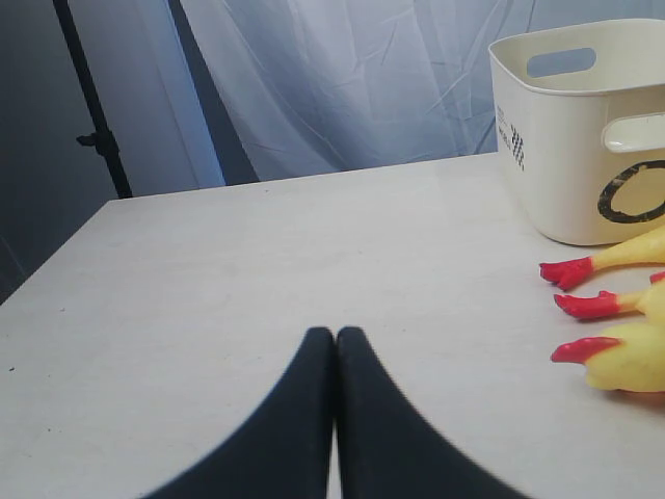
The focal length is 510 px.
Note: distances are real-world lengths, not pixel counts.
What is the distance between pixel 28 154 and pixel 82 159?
13.4 cm

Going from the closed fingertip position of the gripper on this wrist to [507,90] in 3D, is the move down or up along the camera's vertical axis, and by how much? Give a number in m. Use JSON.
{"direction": "up", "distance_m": 0.161}

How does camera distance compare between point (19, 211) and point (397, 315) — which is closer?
point (397, 315)

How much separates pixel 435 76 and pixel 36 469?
0.684 m

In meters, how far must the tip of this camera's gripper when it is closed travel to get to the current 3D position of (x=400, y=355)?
0.276

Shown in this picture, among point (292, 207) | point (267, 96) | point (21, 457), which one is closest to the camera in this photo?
point (21, 457)

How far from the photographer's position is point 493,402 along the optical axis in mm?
333

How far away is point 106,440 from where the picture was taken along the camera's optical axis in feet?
1.185

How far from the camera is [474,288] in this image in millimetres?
435

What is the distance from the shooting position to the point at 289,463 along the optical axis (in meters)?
0.066

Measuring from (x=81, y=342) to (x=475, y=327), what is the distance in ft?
1.128

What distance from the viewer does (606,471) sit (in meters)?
0.282

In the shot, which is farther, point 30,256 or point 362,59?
point 30,256

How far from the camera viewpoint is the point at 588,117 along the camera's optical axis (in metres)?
0.388

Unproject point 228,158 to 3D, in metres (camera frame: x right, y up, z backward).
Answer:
(-0.212, 0.139, -1.049)

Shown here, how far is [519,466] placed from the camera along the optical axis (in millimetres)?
293

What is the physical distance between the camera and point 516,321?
0.392 meters

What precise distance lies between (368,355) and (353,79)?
0.760m

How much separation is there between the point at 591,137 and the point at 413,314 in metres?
0.194

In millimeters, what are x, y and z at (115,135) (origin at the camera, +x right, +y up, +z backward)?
(-465, 195, -1111)

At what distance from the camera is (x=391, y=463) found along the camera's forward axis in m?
0.066

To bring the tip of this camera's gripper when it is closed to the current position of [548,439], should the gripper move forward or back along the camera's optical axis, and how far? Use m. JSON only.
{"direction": "forward", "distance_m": 0.185}

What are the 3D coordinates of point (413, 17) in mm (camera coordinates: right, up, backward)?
(118, 302, -743)

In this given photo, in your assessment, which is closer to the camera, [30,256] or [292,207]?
[292,207]

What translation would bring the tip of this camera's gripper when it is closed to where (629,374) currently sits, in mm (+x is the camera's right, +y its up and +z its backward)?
(169, -53, -176)

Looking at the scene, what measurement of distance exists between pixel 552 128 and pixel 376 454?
0.400 meters

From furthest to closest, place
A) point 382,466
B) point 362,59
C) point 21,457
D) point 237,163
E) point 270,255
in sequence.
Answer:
point 237,163
point 362,59
point 270,255
point 21,457
point 382,466
